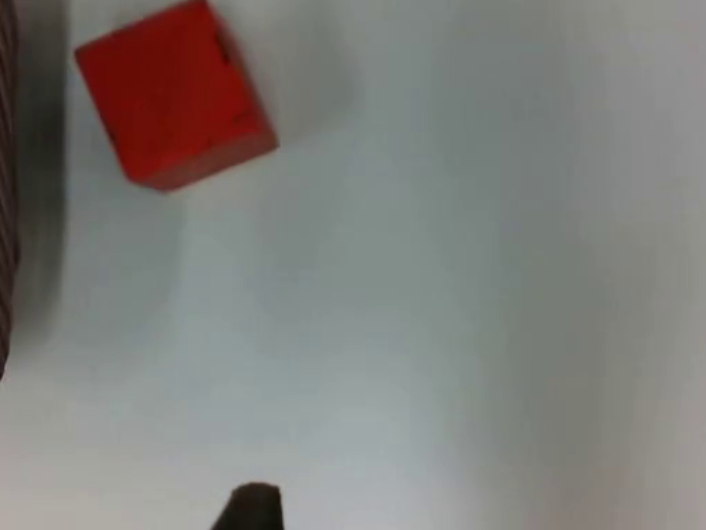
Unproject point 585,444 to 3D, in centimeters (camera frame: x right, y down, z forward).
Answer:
(8.6, 6.7, 31.6)

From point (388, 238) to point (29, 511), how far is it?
7.02 inches

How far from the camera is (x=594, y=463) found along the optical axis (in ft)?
1.03

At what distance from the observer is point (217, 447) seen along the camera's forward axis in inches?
12.80

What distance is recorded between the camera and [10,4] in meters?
0.28

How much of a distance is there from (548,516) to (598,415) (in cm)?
4.2

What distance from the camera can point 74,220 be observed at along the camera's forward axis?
1.085 ft

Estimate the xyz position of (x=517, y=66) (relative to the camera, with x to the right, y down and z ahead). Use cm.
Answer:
(6.0, -7.3, 32.1)

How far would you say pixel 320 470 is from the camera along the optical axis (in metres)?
0.32

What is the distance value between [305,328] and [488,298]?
0.07 meters

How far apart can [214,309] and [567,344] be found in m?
0.13

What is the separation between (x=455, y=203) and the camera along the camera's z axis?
32.1cm

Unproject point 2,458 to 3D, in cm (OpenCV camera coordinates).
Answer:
(-14.0, 7.7, 33.1)

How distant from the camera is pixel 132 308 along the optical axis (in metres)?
0.33

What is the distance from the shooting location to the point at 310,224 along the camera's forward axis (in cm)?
32.4

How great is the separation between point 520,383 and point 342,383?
67 millimetres

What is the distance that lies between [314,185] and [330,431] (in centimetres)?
9.5

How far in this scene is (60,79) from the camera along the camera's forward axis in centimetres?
33.3
